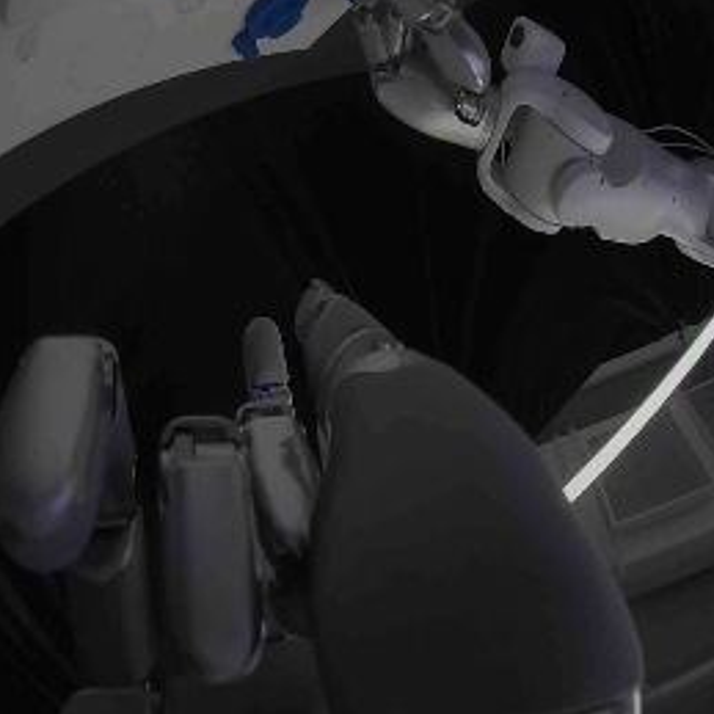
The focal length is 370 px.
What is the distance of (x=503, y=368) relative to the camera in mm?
1011

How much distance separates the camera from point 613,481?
2.193m

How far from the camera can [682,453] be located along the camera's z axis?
6.336 ft

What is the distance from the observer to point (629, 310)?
3.466ft

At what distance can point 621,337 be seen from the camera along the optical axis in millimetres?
1205

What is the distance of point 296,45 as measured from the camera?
1.278 feet

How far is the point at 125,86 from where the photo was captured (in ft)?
0.772

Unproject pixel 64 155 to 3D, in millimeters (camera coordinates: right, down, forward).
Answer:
(-250, -147, 249)

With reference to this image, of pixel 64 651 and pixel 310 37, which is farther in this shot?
pixel 64 651

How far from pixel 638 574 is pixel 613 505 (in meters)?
0.449

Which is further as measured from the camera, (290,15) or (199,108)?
(199,108)

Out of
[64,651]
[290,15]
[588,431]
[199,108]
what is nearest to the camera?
[290,15]

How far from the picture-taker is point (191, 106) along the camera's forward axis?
0.361 meters

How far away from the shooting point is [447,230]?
2.708 ft

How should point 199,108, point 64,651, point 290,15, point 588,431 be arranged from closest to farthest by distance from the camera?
1. point 290,15
2. point 199,108
3. point 64,651
4. point 588,431

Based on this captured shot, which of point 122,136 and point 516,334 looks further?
point 516,334

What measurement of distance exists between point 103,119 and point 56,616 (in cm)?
106.4

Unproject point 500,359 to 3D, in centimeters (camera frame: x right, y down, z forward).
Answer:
(40.1, 0.1, 99.7)

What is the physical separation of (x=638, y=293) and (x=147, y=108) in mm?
1352

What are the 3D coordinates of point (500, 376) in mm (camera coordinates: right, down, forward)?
(411, 39, 1019)

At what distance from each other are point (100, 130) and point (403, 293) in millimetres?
672

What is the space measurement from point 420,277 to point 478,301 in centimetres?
17.6

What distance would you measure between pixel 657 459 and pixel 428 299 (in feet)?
7.671
